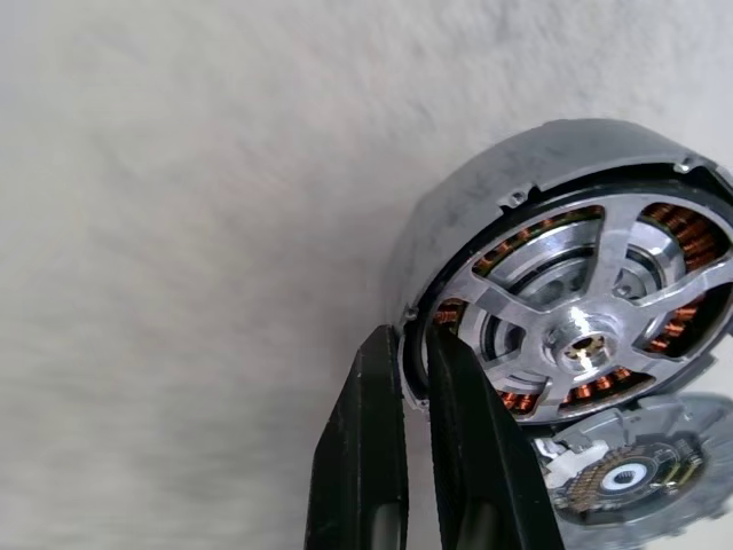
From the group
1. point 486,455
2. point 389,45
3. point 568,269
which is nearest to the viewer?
point 486,455

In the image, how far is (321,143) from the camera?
0.13 meters

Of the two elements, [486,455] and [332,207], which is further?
[332,207]

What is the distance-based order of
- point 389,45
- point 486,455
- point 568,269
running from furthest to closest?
1. point 389,45
2. point 568,269
3. point 486,455

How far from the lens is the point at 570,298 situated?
9.2 cm

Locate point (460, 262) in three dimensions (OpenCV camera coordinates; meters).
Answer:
(0.019, -0.002, 0.085)

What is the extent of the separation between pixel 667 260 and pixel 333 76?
0.312 feet

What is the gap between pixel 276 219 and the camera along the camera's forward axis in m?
0.13

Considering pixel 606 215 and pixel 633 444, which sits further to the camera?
pixel 633 444

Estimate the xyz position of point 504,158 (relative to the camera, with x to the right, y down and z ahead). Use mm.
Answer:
(29, -24, 90)

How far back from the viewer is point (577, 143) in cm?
8.4

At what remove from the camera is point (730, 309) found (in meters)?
0.10

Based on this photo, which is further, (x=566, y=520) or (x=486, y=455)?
(x=566, y=520)

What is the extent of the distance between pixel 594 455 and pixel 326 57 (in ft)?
0.42

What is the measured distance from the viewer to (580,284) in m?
0.09

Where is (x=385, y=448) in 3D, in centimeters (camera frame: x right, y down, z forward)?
(0.4, 2.6, 6.7)

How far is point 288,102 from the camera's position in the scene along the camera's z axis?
124mm

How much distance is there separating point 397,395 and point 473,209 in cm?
3.7

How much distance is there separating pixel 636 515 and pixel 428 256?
0.10 m

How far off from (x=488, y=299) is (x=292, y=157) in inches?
2.77

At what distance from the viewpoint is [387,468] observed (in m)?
0.06

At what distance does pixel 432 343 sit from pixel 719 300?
0.07m

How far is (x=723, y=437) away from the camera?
0.363ft
